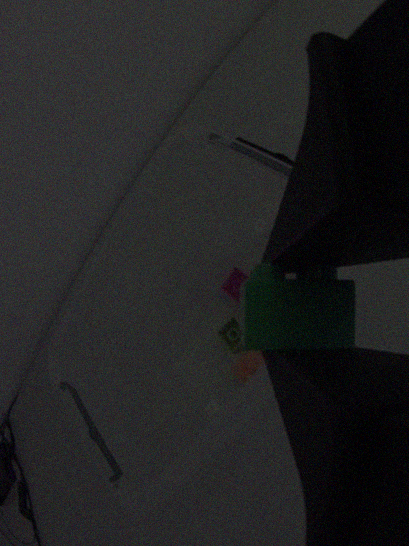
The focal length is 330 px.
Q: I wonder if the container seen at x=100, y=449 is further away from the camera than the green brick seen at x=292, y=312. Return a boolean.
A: true
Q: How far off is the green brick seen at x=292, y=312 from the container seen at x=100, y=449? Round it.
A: roughly 25 centimeters
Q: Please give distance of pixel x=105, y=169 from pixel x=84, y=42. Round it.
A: roughly 23 centimeters
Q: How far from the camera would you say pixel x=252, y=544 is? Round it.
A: roughly 31 centimeters
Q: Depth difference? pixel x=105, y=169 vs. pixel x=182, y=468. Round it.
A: roughly 34 centimeters
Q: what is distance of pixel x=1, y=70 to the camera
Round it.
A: roughly 33 centimeters
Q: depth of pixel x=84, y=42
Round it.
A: roughly 37 centimeters
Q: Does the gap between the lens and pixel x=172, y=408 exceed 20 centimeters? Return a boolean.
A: true
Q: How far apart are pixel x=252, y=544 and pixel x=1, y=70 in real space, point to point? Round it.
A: roughly 70 centimeters
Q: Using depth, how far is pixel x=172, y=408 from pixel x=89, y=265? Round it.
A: roughly 35 centimeters
